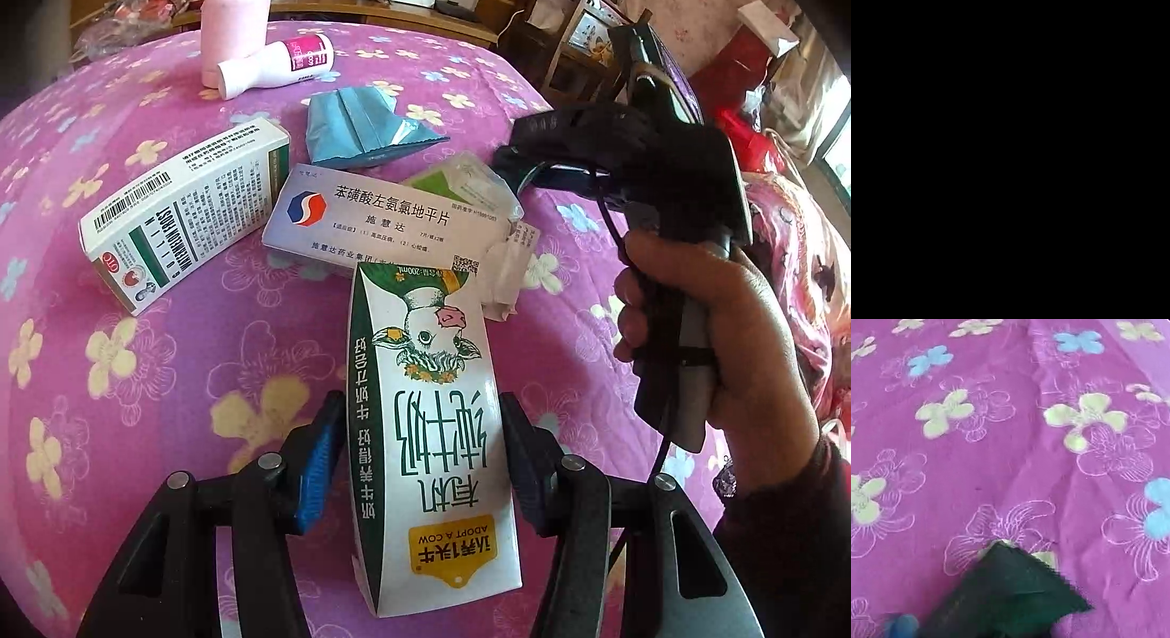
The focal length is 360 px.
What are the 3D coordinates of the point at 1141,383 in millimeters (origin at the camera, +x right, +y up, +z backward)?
(84, 62, -211)

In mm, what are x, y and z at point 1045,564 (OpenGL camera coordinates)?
(14, -33, -134)

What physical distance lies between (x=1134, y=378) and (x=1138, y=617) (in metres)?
0.15

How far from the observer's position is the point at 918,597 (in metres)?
0.14

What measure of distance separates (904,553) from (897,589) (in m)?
0.02

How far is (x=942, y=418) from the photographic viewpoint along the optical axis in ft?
0.69

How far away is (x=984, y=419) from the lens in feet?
0.67

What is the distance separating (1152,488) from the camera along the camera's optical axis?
158 millimetres

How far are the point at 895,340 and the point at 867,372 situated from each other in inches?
2.04

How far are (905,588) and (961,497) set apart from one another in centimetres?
5.1

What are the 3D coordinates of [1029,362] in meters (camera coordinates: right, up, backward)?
(0.015, 0.080, -0.239)

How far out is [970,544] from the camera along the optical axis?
151 millimetres

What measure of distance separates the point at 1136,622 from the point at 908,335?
29.9 centimetres

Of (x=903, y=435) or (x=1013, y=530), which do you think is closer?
(x=1013, y=530)

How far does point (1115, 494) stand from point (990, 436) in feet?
0.24

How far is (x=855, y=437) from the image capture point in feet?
0.71

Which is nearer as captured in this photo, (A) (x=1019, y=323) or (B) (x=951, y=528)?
(B) (x=951, y=528)

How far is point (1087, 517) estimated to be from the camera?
0.501 feet

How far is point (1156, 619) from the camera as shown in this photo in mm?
119

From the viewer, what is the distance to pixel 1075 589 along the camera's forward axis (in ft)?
0.43

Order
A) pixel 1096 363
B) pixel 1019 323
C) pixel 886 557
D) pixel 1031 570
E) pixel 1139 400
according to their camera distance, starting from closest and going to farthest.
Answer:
1. pixel 1031 570
2. pixel 886 557
3. pixel 1139 400
4. pixel 1096 363
5. pixel 1019 323

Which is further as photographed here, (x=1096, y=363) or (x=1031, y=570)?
(x=1096, y=363)

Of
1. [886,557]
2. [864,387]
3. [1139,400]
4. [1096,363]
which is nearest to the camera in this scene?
[886,557]
